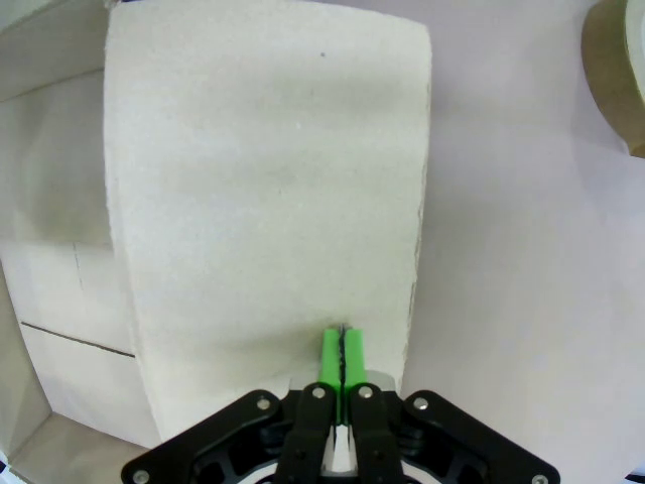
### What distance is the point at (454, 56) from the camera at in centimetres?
17.3 cm

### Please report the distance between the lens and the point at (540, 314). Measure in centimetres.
21.4 cm

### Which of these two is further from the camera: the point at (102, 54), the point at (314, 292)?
the point at (102, 54)

